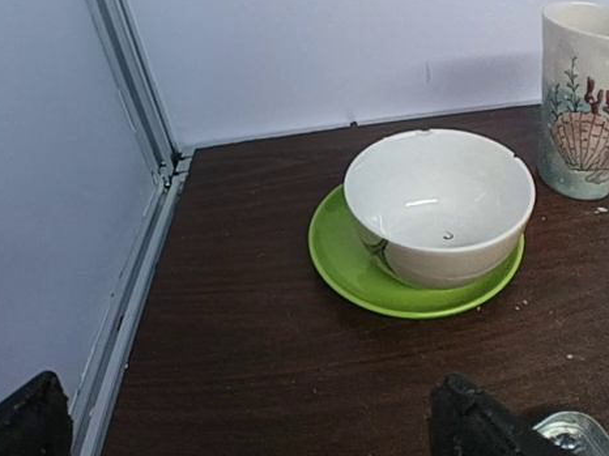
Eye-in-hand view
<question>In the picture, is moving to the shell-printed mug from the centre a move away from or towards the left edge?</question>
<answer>away from</answer>
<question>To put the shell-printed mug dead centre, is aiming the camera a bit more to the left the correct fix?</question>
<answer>no</answer>
